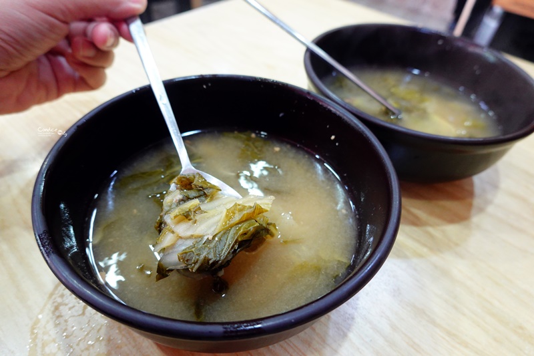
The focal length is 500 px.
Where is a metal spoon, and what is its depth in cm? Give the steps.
Location: (166, 105)
Edge pixels: (127, 19), (226, 194)
Size in pixels = √((226 - 127)² + (194 - 19)²) = 201 px
Physical size ≈ 10.8 cm
Depth = focal length × physical size / size in pixels = 500 × 10.8 / 201 = 26.9 cm
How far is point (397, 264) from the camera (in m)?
0.270
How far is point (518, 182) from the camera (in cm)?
32.6
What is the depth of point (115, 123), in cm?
26.8
